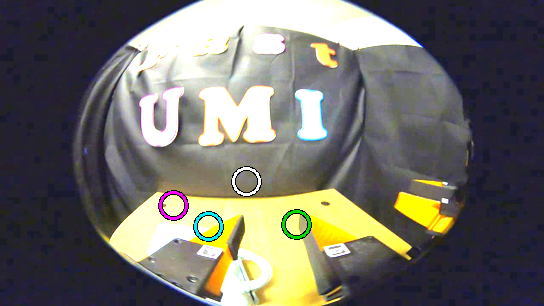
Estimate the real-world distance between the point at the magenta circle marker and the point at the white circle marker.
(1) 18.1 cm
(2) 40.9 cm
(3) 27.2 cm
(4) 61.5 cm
(2) 40.9 cm
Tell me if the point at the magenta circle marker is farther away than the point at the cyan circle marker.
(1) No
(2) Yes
(2) Yes
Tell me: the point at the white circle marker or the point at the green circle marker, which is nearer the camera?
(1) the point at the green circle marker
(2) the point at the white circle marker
(1) the point at the green circle marker
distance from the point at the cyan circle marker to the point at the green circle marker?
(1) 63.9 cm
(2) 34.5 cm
(2) 34.5 cm
